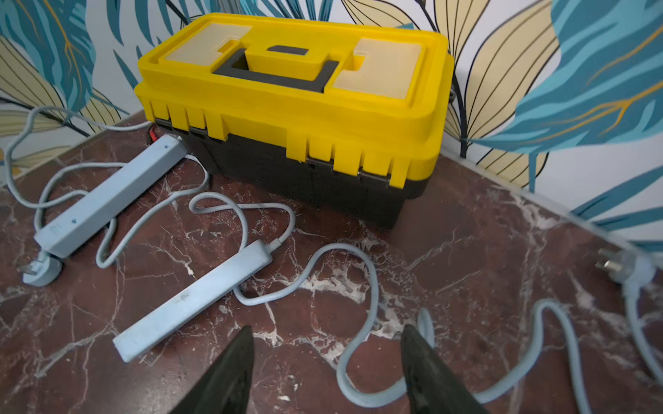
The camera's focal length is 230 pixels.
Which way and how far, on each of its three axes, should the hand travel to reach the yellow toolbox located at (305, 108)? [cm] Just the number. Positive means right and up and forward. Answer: (-2.1, 6.6, 16.4)
